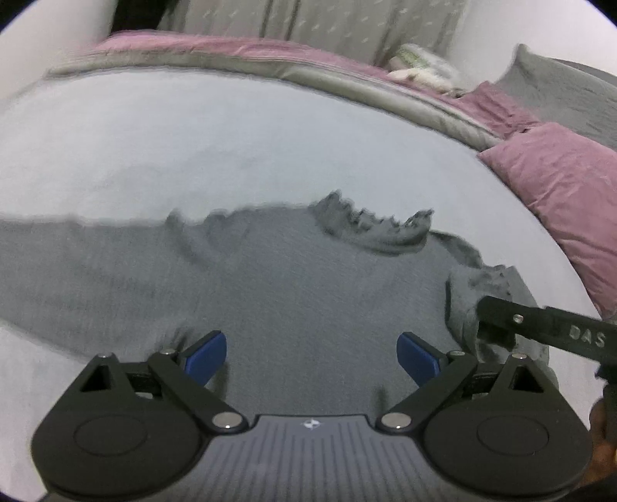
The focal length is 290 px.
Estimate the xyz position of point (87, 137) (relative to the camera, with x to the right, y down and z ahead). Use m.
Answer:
(-0.348, -0.205, 0.315)

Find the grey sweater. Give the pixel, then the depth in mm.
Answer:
[269,278], 220 mm

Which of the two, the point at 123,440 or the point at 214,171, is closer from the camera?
the point at 123,440

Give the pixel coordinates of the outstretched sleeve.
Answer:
(58, 263)

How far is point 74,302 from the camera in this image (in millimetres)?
161

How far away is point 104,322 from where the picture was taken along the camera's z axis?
0.529 feet

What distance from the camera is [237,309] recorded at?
0.195 metres

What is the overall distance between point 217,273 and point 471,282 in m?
0.250

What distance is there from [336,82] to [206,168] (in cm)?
62.6

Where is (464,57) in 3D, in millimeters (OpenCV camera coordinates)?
(1156, -1565, 1478)

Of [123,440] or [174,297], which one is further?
[174,297]

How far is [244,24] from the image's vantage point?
149.2 centimetres

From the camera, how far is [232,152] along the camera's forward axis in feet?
1.174

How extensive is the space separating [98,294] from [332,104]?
702 mm

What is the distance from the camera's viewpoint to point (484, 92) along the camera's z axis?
1026 millimetres

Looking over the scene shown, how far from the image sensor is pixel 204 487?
1.46 inches

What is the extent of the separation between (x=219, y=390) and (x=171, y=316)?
2.35 inches

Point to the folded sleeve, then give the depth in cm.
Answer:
(464,299), 24.9 cm

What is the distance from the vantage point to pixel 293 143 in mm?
421

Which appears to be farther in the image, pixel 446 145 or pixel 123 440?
pixel 446 145
